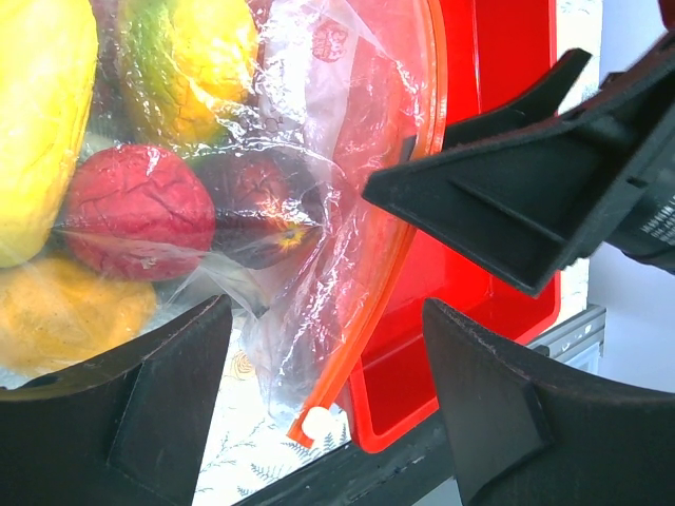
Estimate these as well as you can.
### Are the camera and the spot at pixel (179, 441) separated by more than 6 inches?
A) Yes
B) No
B) No

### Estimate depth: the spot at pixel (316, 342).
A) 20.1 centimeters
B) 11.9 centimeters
A) 20.1 centimeters

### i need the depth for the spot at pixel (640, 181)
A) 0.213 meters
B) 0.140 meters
B) 0.140 meters

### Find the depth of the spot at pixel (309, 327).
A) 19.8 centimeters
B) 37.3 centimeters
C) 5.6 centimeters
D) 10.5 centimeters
A) 19.8 centimeters

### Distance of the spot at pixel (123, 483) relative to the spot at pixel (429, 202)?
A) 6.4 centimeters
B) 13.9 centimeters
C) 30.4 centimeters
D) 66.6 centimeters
B) 13.9 centimeters

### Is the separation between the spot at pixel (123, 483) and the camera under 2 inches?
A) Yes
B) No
B) No

